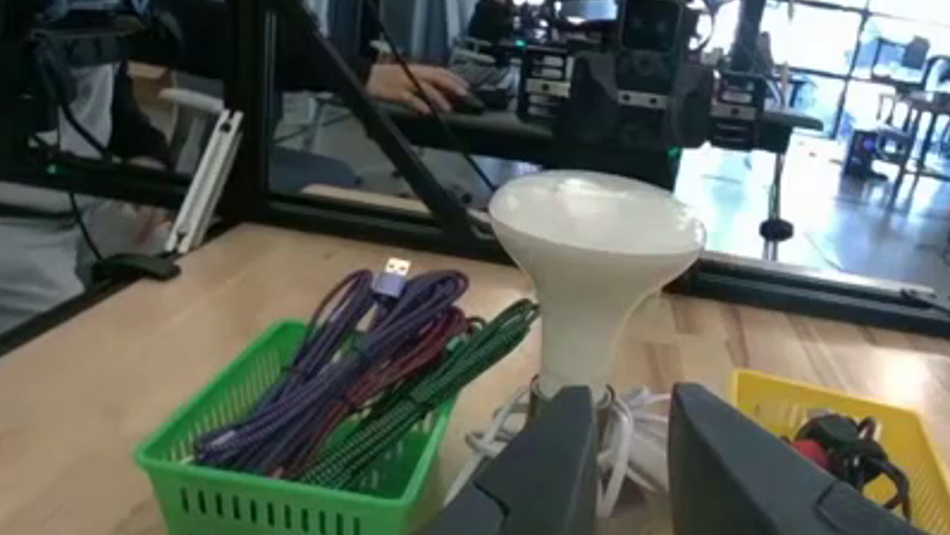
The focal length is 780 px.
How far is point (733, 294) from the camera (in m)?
0.762
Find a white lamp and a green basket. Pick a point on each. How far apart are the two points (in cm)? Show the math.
White lamp: at (600, 232), depth ≈ 29.0 cm
Green basket: at (249, 521), depth ≈ 29.9 cm
Difference across the image ≈ 17.5 cm
Depth difference = 29.9 - 29.0 = 0.9 cm
Total distance = √(difference across the image² + depth difference²) = √(17.5² + 0.9²) = 17.5 cm
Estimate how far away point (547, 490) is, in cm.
7.2
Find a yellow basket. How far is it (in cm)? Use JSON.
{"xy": [774, 400], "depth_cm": 45.6}
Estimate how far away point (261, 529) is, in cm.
30.0
